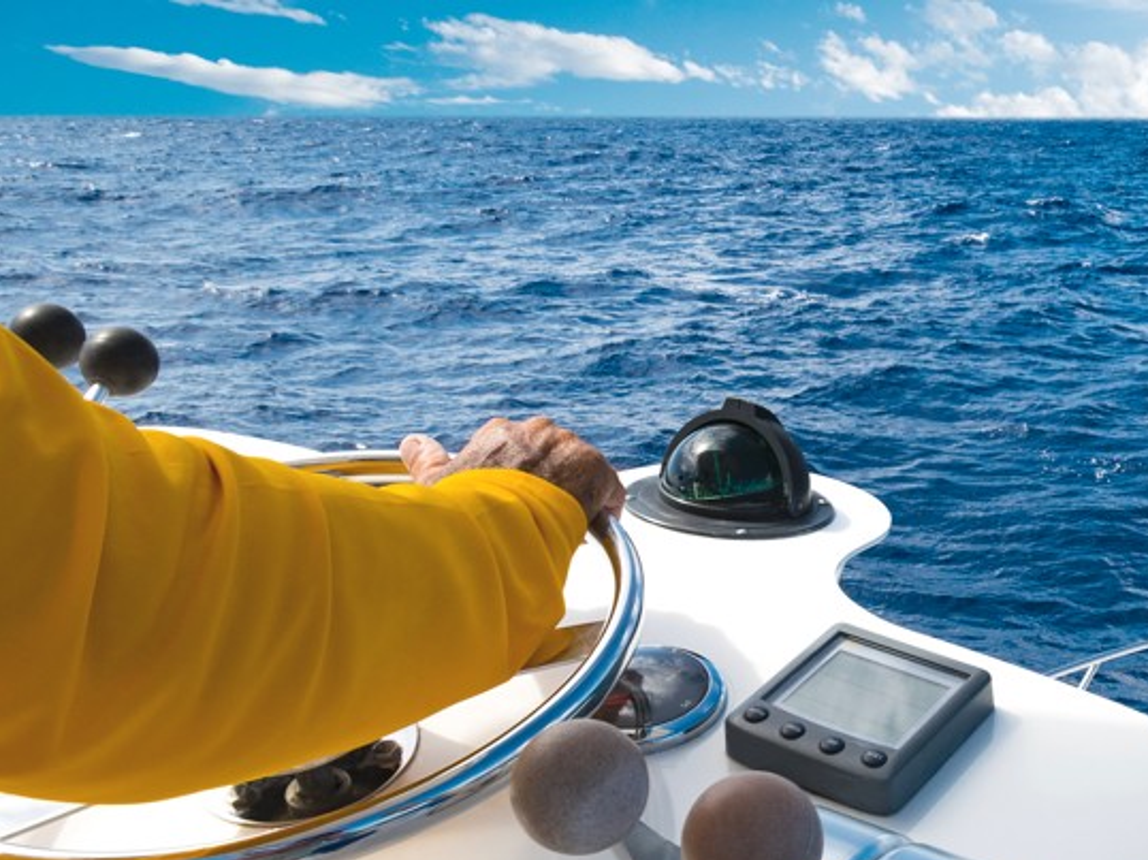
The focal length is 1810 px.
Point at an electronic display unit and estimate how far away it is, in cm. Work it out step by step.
Position in the image: (861, 720)
Opposite edges: (726, 737), (991, 701)
Size in the image = √((991 − 726)² + (737 − 701)²) = 267 px
Real size ≈ 14.2 cm
Distance = focal length × real size / size in the image = 1810 × 14.2 / 267 = 96.3 cm
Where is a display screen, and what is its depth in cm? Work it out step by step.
Position in the image: (869, 692)
Opposite edges: (779, 696), (959, 686)
Size in the image = √((959 − 779)² + (696 − 686)²) = 180 px
Real size ≈ 9.8 cm
Distance = focal length × real size / size in the image = 1810 × 9.8 / 180 = 98.5 cm
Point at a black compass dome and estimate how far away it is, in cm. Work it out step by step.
Position in the image: (732, 479)
Opposite edges: (636, 483), (809, 481)
Size in the image = √((809 − 636)² + (483 − 481)²) = 173 px
Real size ≈ 12.5 cm
Distance = focal length × real size / size in the image = 1810 × 12.5 / 173 = 130.8 cm
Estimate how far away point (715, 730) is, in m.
0.997
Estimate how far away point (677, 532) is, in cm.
129.7
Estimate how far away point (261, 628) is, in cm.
73.1
